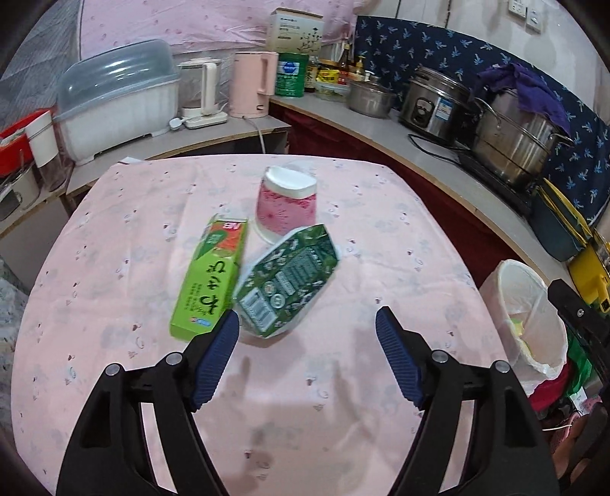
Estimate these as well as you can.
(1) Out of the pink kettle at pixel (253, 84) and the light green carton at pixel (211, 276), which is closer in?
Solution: The light green carton.
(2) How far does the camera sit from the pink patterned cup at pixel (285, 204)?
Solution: 0.244 metres.
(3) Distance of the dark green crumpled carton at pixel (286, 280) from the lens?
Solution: 0.201 metres.
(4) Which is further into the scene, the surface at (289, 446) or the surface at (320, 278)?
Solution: The surface at (320, 278).
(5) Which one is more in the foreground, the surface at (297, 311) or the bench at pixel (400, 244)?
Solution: The surface at (297, 311).
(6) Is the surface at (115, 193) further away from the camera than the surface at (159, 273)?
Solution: Yes.
